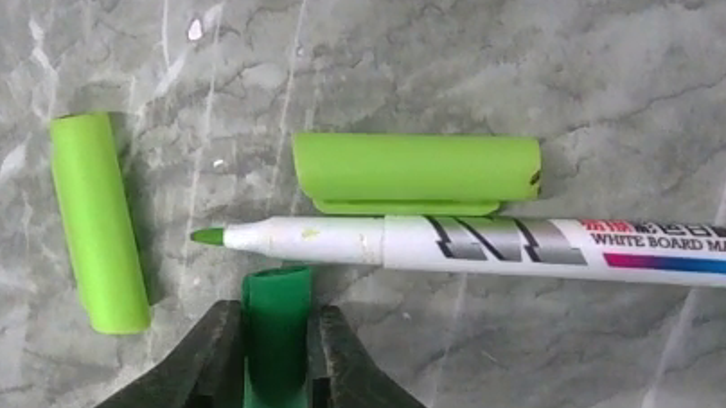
- the bright green cap @ (x=371, y=175) width, estimated (meters): 0.014
- the bright green cap @ (x=371, y=175) end-to-end length (meters): 0.041
- estimated 3D distance, the green pen cap @ (x=275, y=288) to the bright green cap @ (x=371, y=175) (meters): 0.027
- distance camera to the bright green cap @ (x=371, y=175) (meters): 0.135
